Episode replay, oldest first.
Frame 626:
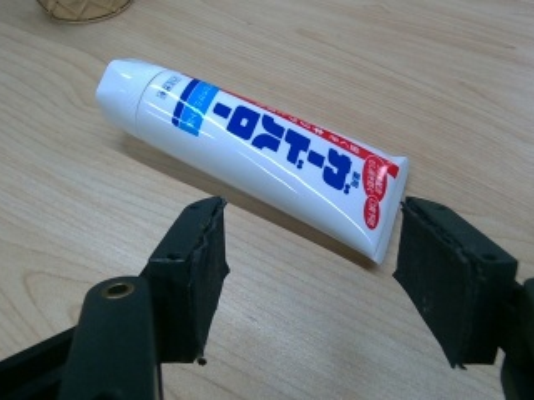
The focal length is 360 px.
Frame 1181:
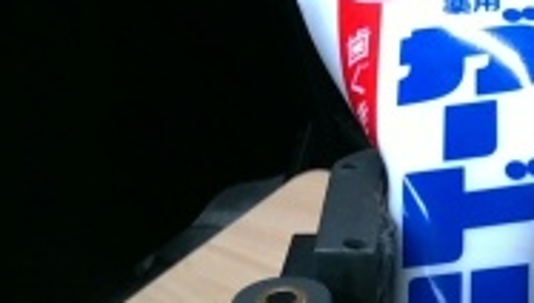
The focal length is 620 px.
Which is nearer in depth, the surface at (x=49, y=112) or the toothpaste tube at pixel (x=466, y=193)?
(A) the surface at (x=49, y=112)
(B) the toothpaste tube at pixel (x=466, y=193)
B
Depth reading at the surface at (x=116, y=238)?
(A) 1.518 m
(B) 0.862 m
A
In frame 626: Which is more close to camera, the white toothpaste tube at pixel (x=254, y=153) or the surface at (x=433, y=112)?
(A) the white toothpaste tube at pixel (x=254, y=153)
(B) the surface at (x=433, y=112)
A
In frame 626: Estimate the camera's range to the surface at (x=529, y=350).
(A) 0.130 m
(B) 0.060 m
B
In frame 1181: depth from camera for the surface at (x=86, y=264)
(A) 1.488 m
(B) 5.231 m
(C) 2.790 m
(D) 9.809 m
A
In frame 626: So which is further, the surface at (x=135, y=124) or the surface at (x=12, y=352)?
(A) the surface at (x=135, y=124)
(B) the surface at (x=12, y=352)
A
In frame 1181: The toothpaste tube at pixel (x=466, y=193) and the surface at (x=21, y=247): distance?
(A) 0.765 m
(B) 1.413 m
B
